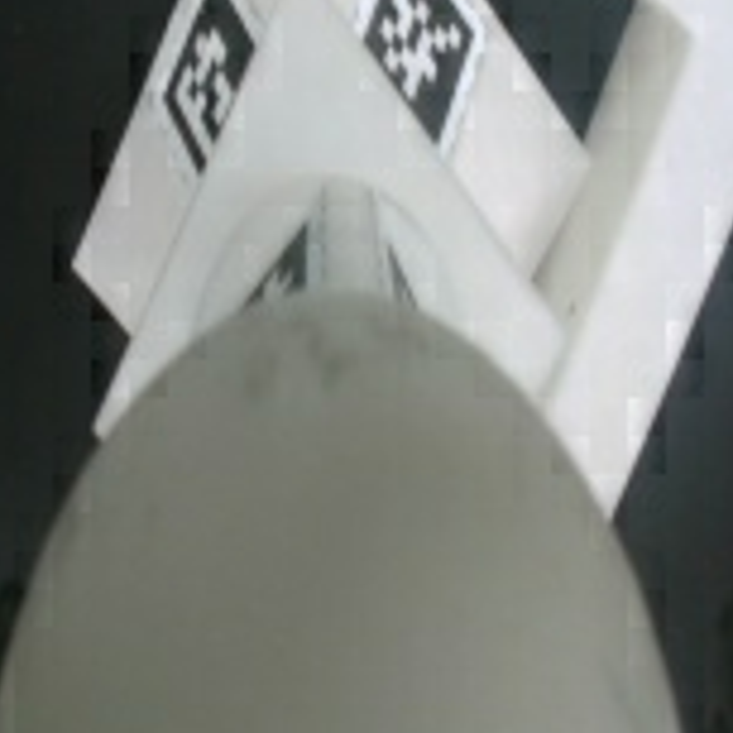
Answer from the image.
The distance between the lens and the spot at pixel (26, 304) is 185 millimeters.
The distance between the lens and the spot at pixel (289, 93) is 113 millimeters.
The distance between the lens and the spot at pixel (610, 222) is 162 millimeters.
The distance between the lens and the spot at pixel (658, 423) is 199 millimeters.
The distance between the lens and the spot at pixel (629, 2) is 177 millimeters.
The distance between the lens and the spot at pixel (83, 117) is 176 millimeters.
